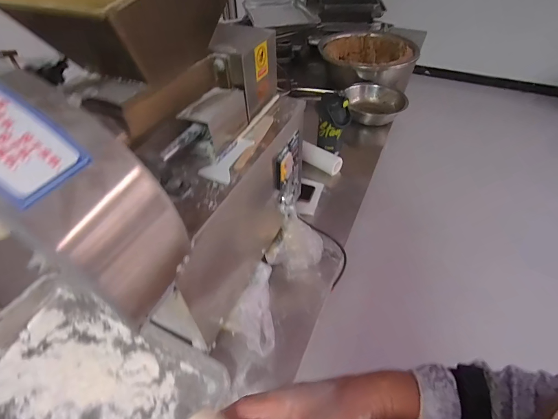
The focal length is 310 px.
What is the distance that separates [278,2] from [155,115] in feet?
6.71

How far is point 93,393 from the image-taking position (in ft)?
2.06

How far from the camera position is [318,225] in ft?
3.22

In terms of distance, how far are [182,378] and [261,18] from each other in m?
2.20

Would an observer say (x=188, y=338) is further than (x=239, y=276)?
No

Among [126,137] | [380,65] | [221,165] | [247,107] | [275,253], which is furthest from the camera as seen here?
[380,65]

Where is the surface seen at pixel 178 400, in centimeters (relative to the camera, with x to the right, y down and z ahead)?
(-20.6, 39.0, 63.8)

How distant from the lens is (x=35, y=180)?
0.937ft

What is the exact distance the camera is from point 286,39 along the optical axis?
5.673ft

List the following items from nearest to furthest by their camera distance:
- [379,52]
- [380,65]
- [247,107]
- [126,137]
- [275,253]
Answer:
[126,137], [247,107], [275,253], [380,65], [379,52]

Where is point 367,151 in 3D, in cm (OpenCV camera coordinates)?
(40.6, -26.5, 143.4)

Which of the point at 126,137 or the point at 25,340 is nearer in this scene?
the point at 126,137

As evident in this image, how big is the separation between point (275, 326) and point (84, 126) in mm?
583

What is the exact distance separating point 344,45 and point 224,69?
141.8 cm

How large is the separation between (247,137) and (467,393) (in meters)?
0.53

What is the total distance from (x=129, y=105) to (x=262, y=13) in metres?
2.03

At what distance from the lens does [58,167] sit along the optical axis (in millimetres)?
300

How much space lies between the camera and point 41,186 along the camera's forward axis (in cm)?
28.7

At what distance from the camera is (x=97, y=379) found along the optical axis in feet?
2.11

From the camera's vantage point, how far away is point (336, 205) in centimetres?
101.6

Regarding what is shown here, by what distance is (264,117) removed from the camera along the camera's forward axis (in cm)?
69.7

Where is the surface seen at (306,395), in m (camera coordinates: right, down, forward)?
(0.024, 0.162, 0.273)

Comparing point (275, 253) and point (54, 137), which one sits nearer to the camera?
point (54, 137)
